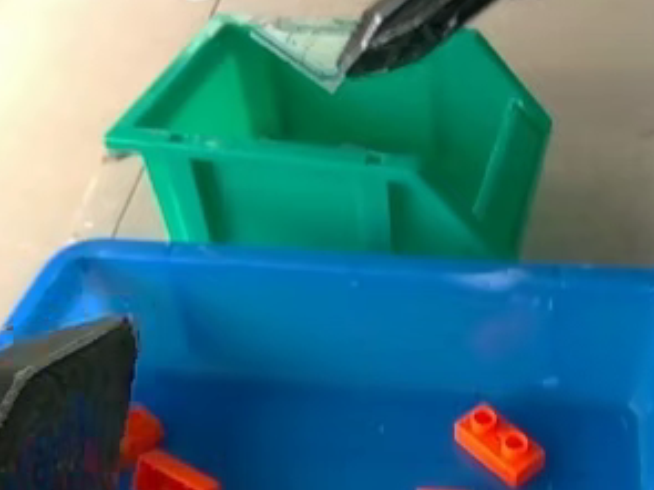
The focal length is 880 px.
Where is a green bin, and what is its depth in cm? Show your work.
Pixel: (400, 134)
Edges: (117, 123), (544, 148)
Apparent size = sqrt((544 - 117)**2 + (148 - 123)**2) = 428 px
Real size ~ 18.8 cm
Distance from the camera = focal length * real size / apparent size = 880 * 18.8 / 428 = 38.7 cm
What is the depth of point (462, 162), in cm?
42.2
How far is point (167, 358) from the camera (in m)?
0.347
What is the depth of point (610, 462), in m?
0.298
